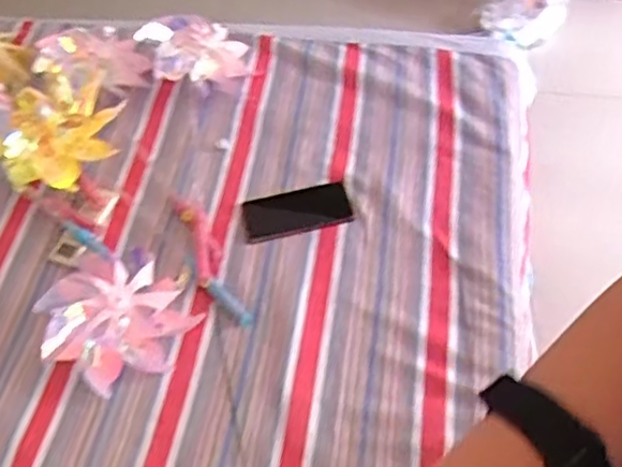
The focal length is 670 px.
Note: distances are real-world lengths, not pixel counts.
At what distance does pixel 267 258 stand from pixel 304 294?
0.080 m

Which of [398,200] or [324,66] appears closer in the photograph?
[398,200]

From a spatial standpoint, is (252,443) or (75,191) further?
(75,191)

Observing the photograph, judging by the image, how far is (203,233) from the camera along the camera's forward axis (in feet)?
3.261

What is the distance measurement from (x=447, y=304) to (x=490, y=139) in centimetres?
30.8

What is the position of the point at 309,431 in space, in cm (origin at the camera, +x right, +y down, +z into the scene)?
(-0.2, 23.8, 82.1)

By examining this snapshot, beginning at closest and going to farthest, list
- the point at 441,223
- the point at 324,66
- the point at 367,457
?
the point at 367,457 < the point at 441,223 < the point at 324,66

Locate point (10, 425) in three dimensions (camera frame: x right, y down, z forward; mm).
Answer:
(-406, 259, 908)

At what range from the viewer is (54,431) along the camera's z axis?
85.1 cm

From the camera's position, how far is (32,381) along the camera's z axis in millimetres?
933

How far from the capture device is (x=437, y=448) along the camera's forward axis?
0.812 meters

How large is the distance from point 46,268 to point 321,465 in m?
0.493

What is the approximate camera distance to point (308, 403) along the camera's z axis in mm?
844

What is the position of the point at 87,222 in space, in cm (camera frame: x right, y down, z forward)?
(-33.3, -1.6, 99.5)

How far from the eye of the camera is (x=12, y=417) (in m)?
0.911

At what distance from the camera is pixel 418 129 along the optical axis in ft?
3.612

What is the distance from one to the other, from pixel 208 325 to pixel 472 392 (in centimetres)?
34.7

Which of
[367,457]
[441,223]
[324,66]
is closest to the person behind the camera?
[367,457]

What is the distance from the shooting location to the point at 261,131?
1078 mm

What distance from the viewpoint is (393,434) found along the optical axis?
0.829 meters

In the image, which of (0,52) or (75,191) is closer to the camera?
(75,191)

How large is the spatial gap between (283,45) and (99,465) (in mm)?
760

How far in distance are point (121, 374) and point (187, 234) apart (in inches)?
8.50
